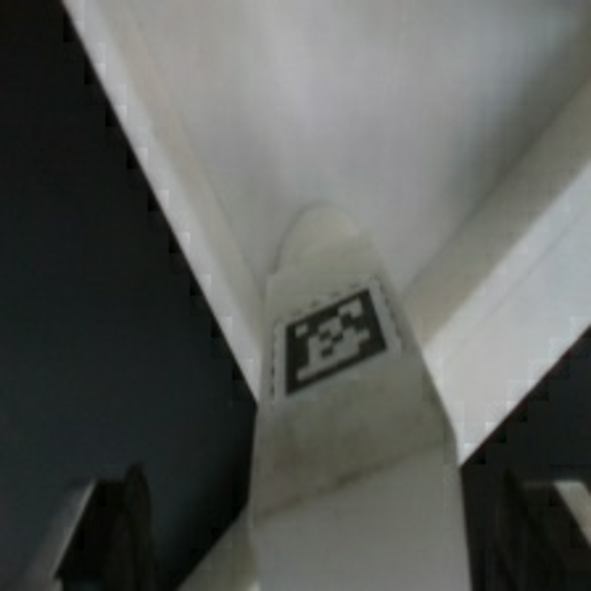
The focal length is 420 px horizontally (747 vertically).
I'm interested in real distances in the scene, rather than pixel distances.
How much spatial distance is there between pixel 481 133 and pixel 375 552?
103 millimetres

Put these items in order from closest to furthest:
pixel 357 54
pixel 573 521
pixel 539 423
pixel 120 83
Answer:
1. pixel 573 521
2. pixel 120 83
3. pixel 357 54
4. pixel 539 423

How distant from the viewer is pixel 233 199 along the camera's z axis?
139 mm

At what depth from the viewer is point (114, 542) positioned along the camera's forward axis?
7.2 cm

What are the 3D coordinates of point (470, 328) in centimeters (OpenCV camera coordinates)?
(5.0, 0.6, 12.2)

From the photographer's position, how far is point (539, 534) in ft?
0.230

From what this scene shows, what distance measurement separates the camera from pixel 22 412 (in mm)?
155

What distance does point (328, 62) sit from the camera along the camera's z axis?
0.131m

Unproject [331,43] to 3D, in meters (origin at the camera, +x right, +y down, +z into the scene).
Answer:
(0.010, -0.043, 0.130)

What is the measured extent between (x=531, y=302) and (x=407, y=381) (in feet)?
0.236

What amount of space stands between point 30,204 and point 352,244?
0.355ft

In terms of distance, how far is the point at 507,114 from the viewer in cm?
13.5

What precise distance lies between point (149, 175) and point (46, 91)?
0.051m

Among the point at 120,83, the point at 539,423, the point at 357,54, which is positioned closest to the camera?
the point at 120,83

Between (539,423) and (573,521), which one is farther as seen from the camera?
(539,423)

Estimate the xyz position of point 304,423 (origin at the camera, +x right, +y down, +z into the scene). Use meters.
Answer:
(0.001, 0.013, 0.070)

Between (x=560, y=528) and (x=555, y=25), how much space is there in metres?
0.099

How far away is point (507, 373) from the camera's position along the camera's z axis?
12.5cm

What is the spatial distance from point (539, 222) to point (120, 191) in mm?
129

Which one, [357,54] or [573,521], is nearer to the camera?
[573,521]

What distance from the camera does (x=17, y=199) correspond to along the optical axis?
0.458ft

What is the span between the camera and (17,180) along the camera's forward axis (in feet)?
0.454

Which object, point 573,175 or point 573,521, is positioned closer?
point 573,521
